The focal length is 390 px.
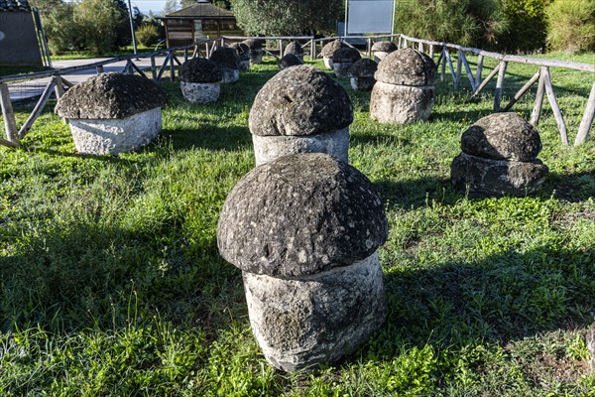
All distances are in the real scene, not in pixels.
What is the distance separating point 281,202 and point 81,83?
618 centimetres

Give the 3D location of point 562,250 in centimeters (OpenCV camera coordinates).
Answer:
(284, 56, 423)

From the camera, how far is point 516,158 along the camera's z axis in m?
5.28

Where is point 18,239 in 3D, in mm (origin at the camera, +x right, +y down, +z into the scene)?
(-3292, 485, 4652)

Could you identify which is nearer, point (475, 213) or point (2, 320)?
point (2, 320)

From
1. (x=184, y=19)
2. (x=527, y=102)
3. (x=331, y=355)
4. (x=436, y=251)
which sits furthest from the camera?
(x=184, y=19)

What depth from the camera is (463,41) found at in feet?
78.7

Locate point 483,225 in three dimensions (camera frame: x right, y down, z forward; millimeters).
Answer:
(2318, 340, 4918)

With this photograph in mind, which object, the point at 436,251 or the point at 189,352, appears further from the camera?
the point at 436,251

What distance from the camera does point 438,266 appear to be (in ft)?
13.7

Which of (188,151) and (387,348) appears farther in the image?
(188,151)

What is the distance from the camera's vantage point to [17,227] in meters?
4.99

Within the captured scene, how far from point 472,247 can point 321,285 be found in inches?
95.8

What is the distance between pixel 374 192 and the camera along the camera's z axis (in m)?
3.09

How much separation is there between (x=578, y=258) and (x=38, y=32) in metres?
25.2

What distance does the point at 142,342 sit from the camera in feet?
11.1

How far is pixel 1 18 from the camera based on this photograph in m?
20.0

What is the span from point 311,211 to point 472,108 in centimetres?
926

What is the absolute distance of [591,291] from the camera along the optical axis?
3686 mm

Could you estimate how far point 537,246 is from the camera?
14.1 ft

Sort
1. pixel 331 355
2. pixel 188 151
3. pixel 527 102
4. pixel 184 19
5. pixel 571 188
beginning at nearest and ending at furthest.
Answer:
1. pixel 331 355
2. pixel 571 188
3. pixel 188 151
4. pixel 527 102
5. pixel 184 19

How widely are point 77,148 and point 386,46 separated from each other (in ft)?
55.6

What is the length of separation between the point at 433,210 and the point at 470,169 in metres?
0.92
